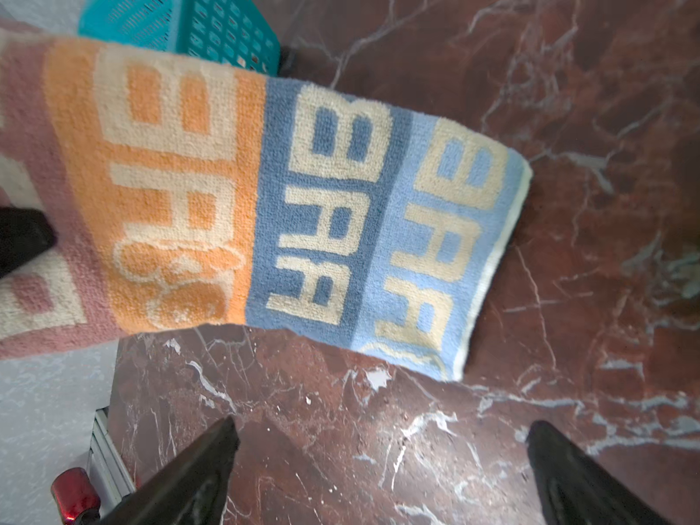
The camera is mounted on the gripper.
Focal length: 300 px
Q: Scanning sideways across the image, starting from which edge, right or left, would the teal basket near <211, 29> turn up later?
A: right
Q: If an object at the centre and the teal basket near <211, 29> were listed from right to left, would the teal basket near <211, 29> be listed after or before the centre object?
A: after
